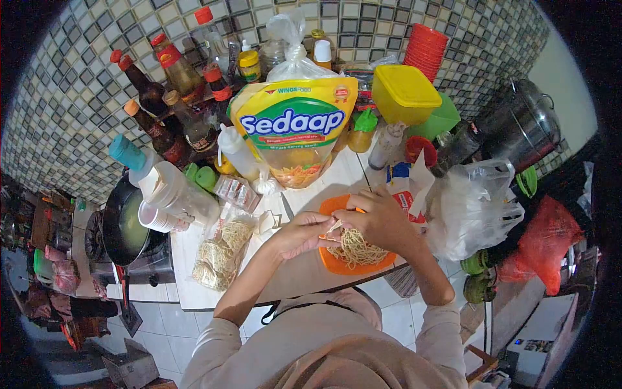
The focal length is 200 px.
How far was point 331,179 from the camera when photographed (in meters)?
0.507

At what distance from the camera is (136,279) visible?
0.522 meters

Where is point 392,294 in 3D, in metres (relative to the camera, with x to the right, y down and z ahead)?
(0.612, 0.647, 1.162)

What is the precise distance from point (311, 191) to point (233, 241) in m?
0.223

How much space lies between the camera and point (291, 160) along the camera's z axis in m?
0.534

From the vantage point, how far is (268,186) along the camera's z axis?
0.477 m

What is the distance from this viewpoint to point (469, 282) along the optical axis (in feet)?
3.602

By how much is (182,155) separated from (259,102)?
0.284 meters

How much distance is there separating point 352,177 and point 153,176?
45.6 cm

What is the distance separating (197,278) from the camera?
15.20 inches

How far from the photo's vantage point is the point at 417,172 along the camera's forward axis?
38.6 centimetres

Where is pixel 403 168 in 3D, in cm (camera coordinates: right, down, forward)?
(24.8, -8.0, 44.2)

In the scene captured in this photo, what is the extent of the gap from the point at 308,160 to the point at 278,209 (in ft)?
0.472

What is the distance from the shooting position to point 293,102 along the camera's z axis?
278mm

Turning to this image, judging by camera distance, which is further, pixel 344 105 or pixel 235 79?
pixel 235 79

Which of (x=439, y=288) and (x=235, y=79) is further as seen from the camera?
(x=235, y=79)

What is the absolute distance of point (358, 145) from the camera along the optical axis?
0.507 m

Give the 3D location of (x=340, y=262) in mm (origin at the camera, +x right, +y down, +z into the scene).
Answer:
(80, 132, 406)

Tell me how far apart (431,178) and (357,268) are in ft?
0.812

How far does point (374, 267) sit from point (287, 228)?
22.5cm
